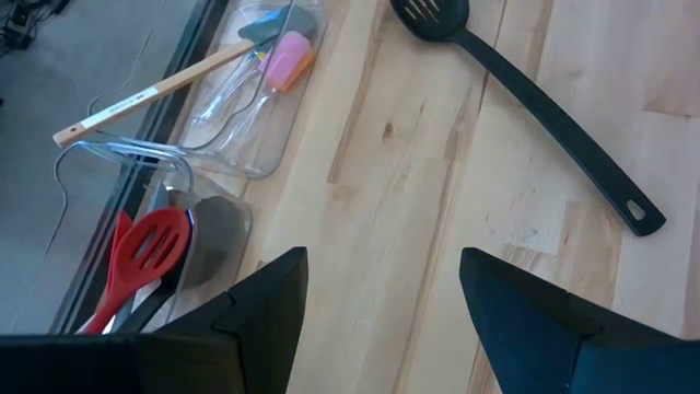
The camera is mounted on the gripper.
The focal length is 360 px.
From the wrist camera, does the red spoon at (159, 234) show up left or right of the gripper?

left

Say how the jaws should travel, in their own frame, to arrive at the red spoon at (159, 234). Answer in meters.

left: 0.200, down: 0.093 and forward: 0.213

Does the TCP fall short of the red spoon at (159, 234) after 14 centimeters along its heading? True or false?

True.

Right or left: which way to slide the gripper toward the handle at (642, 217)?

right

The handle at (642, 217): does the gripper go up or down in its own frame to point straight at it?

down

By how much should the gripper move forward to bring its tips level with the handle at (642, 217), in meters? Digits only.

0.157

